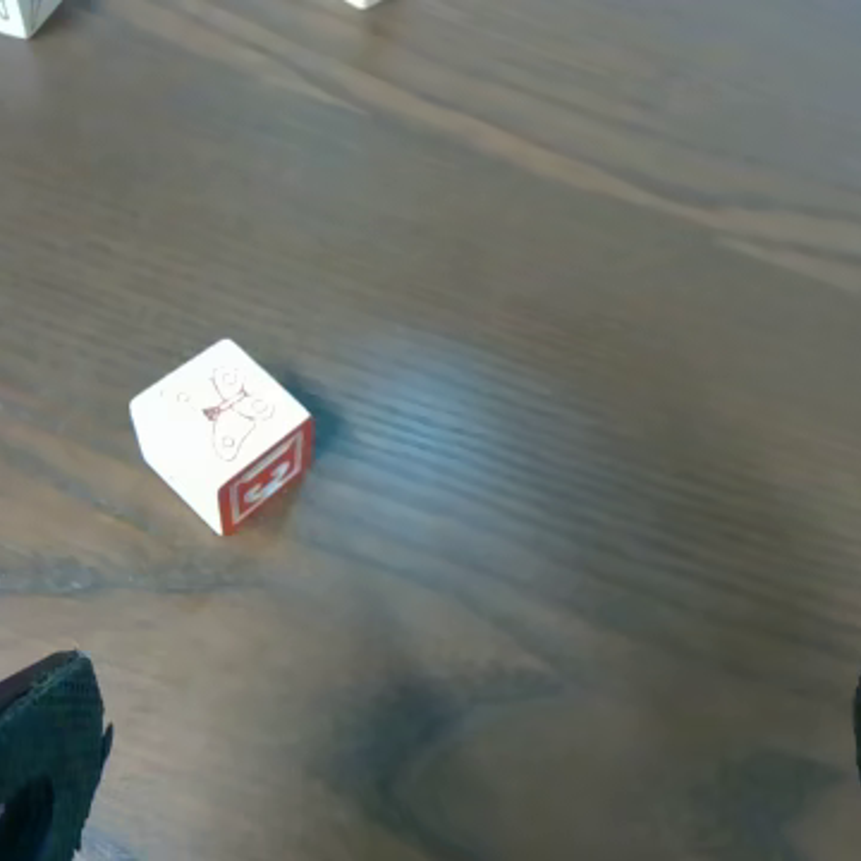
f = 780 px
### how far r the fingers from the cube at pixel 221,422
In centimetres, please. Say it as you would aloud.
eleven centimetres

